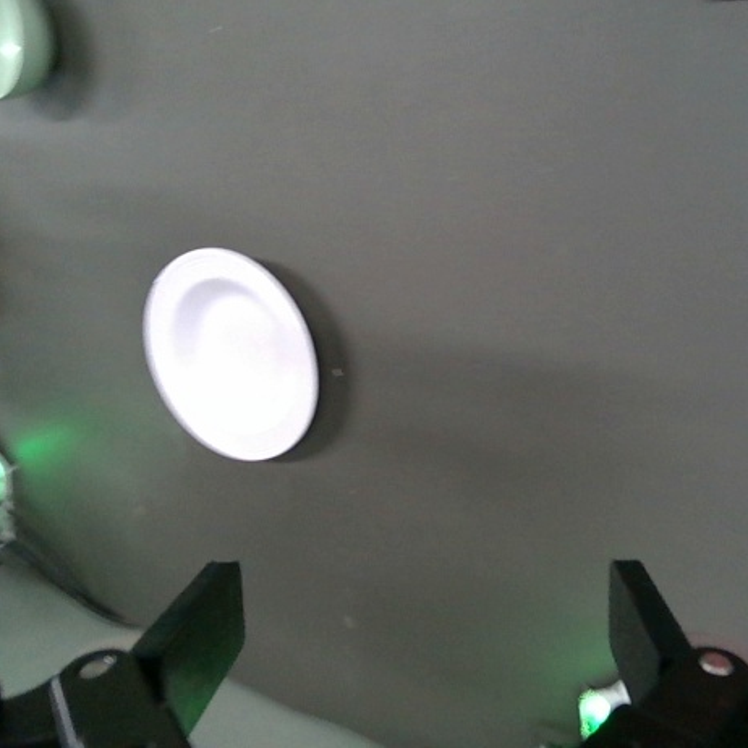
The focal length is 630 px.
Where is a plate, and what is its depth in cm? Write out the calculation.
Position in the image: (229, 344)
Endpoints: (186, 255), (277, 455)
Apparent size = √((277 - 186)² + (455 - 255)²) = 220 px
Actual size ≈ 21.9 cm
Depth = focal length × actual size / apparent size = 630 × 21.9 / 220 = 62.7 cm
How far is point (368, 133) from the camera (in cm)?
53.3
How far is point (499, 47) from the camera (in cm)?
46.8
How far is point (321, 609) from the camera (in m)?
0.722
